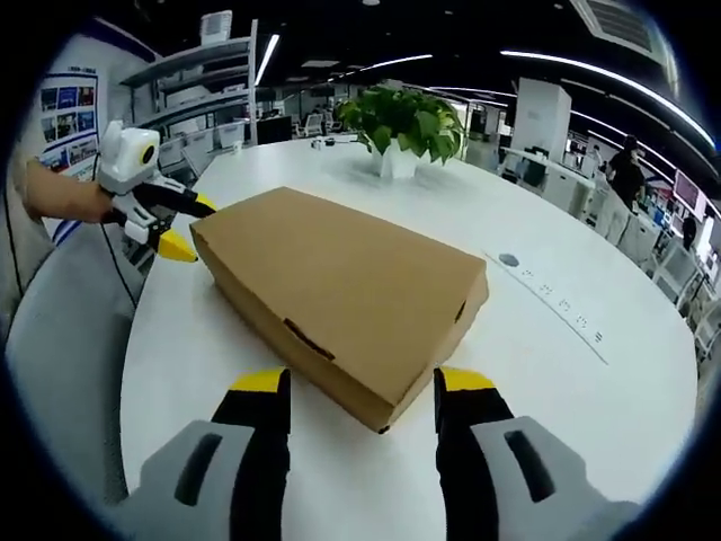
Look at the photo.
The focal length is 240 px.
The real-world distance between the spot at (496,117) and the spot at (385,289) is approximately 643.8 centimetres.
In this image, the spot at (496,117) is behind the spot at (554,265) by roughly 395.3 centimetres.
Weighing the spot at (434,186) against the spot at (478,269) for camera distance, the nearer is the spot at (478,269).
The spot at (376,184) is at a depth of 61.9 centimetres.
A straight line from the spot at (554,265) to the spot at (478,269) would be 32.4 centimetres long.
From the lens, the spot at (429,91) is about 499.6 centimetres away.
